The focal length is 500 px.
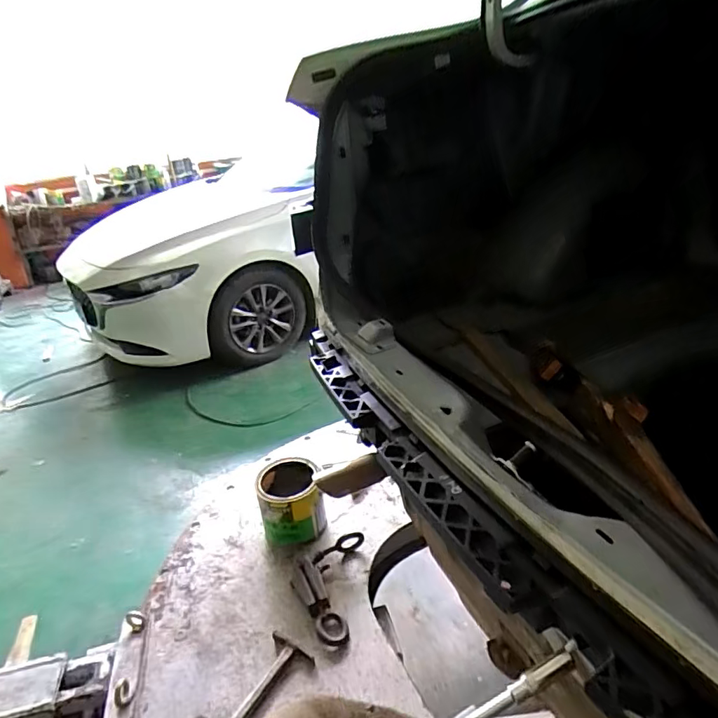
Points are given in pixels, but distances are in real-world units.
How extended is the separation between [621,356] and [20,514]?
2405 mm

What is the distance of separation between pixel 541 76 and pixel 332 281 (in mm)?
569

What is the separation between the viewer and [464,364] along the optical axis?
1.021 meters

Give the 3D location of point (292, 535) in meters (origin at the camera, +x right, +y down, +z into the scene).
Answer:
(-0.157, 0.418, 1.186)

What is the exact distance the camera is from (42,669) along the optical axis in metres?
0.947

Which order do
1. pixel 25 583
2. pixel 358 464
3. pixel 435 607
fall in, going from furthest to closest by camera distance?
pixel 25 583
pixel 435 607
pixel 358 464

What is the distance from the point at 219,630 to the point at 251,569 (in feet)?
0.513

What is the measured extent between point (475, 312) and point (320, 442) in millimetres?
706

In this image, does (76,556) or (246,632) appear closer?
(246,632)

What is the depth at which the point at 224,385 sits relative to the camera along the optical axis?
288.3 cm

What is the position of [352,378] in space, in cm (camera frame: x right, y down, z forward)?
(-0.9, 2.6, 65.5)

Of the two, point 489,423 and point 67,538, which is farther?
point 67,538

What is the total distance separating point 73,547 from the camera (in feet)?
6.416

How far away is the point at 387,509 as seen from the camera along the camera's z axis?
1.311m

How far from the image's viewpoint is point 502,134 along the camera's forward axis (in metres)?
1.093

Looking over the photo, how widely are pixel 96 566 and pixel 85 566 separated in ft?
0.135

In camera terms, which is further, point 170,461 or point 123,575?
point 170,461

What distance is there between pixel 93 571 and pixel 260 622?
1163mm

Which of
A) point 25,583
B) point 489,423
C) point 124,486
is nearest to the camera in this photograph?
point 489,423

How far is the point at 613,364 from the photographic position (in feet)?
3.024

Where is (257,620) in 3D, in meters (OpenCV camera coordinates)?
(-0.214, 0.551, 1.055)

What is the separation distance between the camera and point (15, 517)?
2132 mm

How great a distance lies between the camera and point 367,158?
941 millimetres
